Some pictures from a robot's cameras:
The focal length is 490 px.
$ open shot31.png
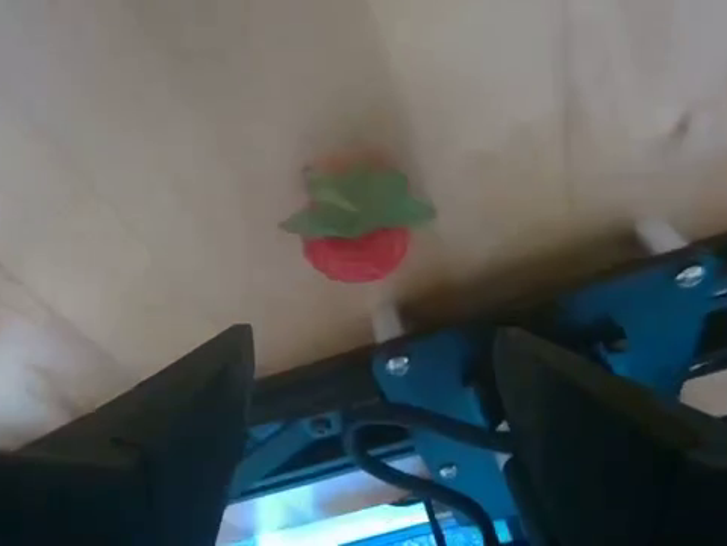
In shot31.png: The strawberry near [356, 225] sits 5.9 cm from the gripper's fingertips.
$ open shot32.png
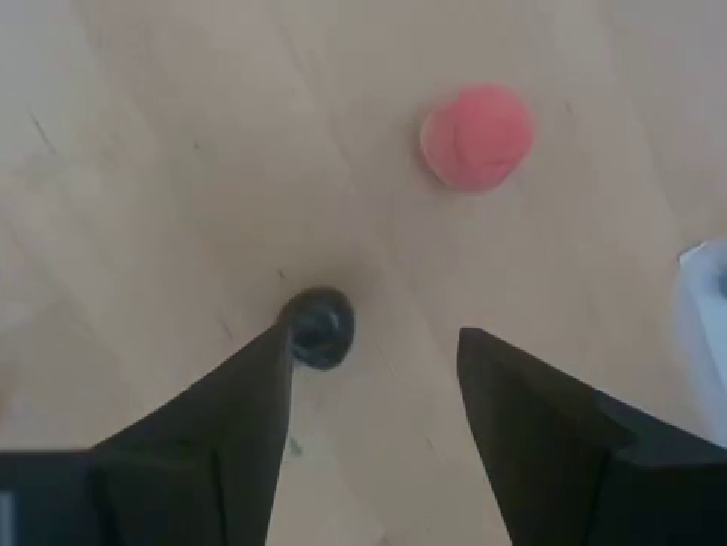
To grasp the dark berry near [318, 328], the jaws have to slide left.
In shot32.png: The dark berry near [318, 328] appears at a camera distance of 14.6 cm.
